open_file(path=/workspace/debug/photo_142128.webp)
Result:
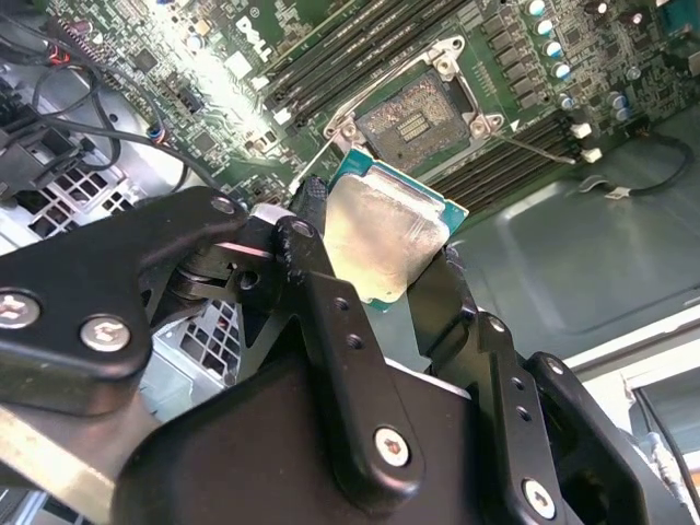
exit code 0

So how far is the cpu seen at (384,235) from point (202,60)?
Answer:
about 196 millimetres
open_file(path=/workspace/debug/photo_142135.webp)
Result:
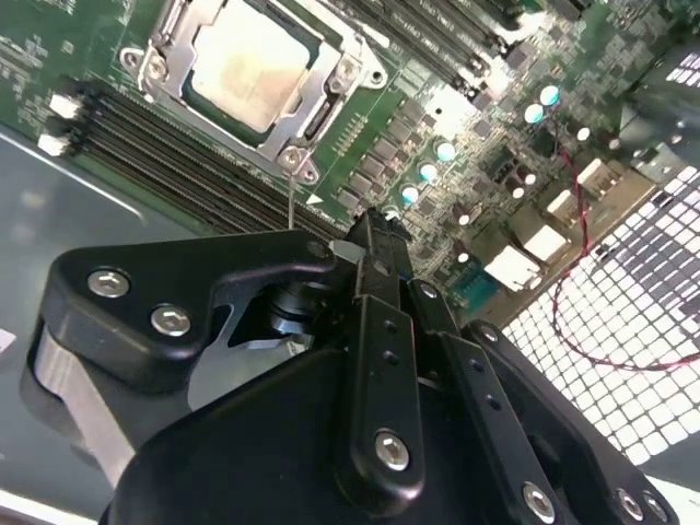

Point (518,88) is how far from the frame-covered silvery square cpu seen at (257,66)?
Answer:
about 115 millimetres
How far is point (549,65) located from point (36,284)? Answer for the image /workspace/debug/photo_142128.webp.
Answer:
about 289 millimetres
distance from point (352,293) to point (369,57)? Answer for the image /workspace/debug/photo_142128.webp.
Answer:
about 214 millimetres
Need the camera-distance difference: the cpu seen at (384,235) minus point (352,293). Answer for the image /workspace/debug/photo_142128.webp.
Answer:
about 52 millimetres
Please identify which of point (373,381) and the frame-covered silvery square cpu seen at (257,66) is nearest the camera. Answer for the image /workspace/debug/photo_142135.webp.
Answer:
point (373,381)
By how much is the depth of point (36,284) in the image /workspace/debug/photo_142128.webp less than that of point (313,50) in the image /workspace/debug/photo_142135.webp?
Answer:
121 millimetres
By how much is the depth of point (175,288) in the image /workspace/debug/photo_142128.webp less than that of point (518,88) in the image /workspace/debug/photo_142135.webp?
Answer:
92 millimetres
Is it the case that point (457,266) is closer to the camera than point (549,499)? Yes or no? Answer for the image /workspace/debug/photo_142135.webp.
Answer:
no
